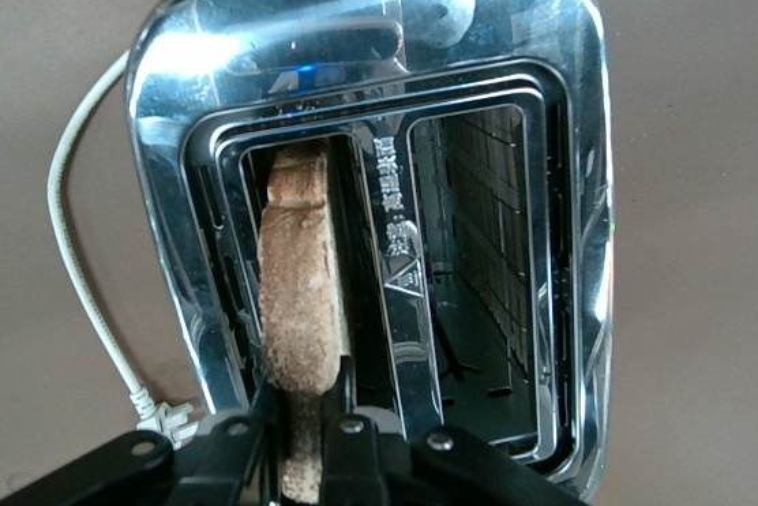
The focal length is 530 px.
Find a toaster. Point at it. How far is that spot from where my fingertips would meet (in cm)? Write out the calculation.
Where the fingertips would meet: pixel (309, 387), depth ≈ 16.4 cm
Toaster: pixel (430, 45), depth ≈ 15.0 cm
Ahead = object depth - fingertip depth = 15.0 - 16.4 = -1.4 cm
Right of the fingertips ≈ 3.5 cm
Down from the fingertips ≈ -10.2 cm
Total distance = √(ahead² + right² + down²) = √((-1.4)² + 3.5² + (-10.2)²) = 10.9 cm
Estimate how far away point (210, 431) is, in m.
0.117
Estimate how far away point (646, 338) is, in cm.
41.1
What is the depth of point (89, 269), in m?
0.359
